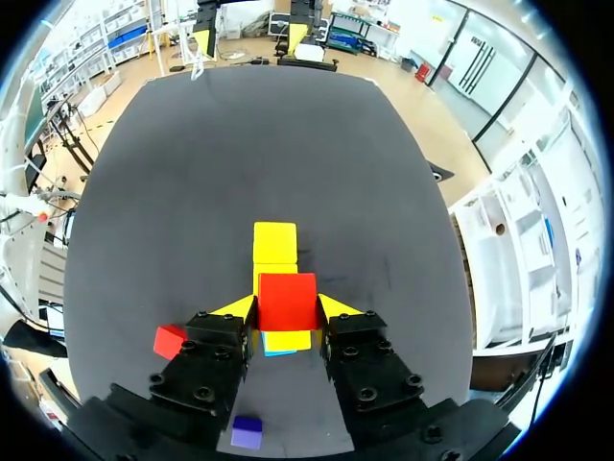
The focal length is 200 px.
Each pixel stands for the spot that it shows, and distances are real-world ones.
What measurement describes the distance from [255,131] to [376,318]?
31.4 centimetres

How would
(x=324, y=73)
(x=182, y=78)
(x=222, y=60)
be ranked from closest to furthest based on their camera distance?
(x=182, y=78)
(x=324, y=73)
(x=222, y=60)

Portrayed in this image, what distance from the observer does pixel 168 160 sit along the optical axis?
26.0 cm

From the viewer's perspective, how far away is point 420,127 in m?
1.831

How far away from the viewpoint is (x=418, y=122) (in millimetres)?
1870

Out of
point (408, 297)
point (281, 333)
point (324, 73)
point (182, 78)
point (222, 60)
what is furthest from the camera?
point (222, 60)

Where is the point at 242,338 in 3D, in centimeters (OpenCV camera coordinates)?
(-2.3, 5.0, 7.7)

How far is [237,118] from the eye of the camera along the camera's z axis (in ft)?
1.033

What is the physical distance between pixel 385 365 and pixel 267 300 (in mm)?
72

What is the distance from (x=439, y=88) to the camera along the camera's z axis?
8.175 ft

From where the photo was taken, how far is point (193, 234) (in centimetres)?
22.1

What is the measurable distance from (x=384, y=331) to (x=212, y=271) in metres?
0.186

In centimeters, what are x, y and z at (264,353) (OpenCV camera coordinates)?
(-3.1, 13.5, 17.9)

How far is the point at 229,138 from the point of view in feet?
0.954

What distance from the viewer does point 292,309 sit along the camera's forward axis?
0.107 metres

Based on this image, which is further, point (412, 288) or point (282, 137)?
point (282, 137)

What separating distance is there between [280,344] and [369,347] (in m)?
0.073

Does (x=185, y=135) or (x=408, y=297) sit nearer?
(x=408, y=297)

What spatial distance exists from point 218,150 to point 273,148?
0.280 feet

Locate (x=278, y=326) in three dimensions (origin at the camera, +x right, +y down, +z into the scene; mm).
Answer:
(-9, 57, 103)

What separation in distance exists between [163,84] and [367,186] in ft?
1.837

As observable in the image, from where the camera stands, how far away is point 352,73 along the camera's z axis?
213.1cm

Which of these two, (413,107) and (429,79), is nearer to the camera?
(413,107)
